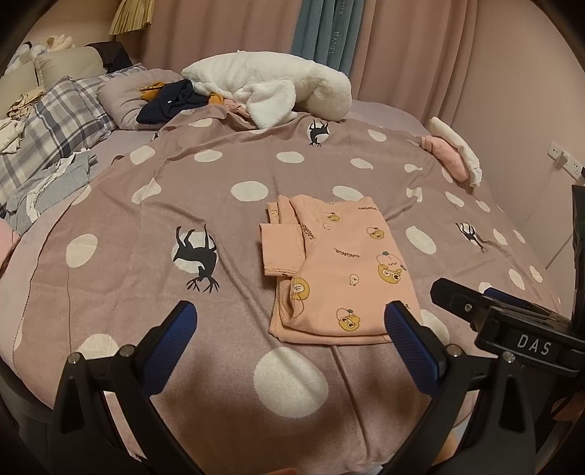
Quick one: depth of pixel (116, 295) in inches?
7.4
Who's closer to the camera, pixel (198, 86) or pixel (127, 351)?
pixel (127, 351)
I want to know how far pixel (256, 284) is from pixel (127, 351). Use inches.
6.9
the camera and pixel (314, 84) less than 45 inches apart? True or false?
true
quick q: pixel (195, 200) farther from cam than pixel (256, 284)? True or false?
true
